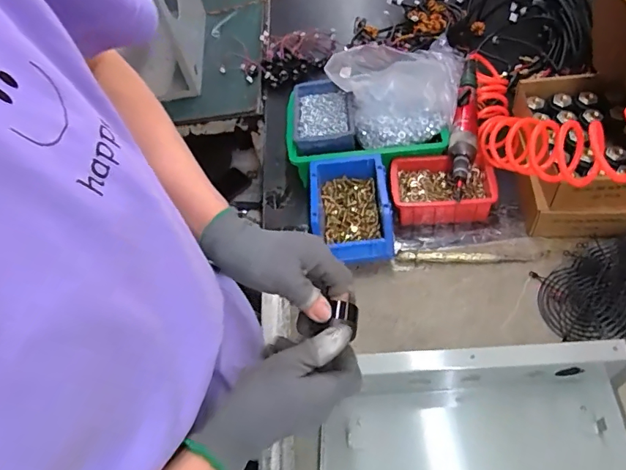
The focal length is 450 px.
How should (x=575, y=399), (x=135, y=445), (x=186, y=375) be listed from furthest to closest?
(x=575, y=399), (x=186, y=375), (x=135, y=445)

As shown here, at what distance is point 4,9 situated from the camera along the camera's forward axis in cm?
24.0

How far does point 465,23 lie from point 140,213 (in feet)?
2.898

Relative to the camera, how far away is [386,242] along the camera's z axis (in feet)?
1.977

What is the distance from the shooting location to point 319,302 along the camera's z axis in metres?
0.408

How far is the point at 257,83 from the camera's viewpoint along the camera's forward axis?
2.992 ft

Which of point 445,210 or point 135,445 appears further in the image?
point 445,210

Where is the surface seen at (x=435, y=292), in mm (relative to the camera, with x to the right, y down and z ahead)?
(168, 77, 597)

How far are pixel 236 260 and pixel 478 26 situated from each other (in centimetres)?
80.9

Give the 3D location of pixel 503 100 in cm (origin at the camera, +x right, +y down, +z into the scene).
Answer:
(31.8, -22.4, 70.8)

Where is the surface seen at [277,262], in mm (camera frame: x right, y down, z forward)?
(-28, 23, 409)

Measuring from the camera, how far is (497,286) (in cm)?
58.5

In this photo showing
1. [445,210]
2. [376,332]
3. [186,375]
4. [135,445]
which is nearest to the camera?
[135,445]

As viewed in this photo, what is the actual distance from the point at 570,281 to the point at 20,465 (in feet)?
1.878

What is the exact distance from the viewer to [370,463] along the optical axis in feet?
1.567

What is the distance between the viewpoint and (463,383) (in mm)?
472

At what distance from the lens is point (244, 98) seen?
89.8cm

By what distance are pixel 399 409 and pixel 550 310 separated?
0.239 metres

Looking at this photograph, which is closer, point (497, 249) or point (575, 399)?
point (575, 399)

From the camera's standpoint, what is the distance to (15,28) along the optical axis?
244 millimetres

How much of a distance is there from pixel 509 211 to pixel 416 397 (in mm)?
325

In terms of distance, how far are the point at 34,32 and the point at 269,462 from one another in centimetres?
44.4

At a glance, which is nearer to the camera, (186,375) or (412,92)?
(186,375)
